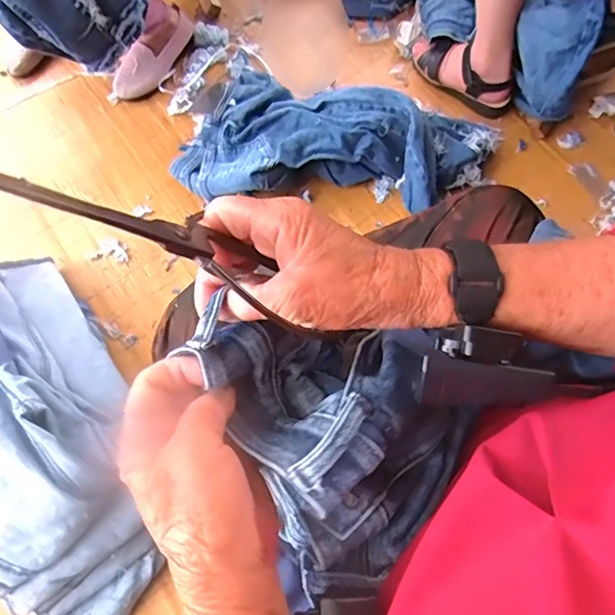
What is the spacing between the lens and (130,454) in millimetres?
242

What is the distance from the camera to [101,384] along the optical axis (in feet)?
2.349

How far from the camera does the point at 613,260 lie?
0.839ft

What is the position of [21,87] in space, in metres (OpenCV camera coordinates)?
(-0.594, -0.456, 1.003)

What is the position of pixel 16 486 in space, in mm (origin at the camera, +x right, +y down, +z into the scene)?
(-368, 227, 612)

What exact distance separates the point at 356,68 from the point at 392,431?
95.5 cm

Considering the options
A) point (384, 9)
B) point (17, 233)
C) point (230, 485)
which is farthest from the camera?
point (384, 9)

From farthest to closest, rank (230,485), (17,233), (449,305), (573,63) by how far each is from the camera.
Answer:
(17,233)
(573,63)
(449,305)
(230,485)

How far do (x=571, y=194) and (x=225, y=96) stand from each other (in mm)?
688

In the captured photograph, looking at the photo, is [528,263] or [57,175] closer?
[528,263]

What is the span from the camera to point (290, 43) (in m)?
1.034

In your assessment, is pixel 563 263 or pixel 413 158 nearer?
pixel 563 263

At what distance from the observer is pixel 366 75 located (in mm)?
1020

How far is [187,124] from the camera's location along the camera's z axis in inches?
38.74

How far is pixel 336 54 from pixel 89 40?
50.1 cm

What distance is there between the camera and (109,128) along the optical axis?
975mm

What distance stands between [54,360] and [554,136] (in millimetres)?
995

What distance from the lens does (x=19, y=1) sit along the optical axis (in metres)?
0.672

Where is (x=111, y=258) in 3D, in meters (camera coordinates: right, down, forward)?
(-0.365, -0.091, 0.899)

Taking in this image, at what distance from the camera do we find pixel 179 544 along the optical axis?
0.221 metres

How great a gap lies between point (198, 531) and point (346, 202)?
78.6 centimetres

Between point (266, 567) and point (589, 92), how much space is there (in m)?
1.058
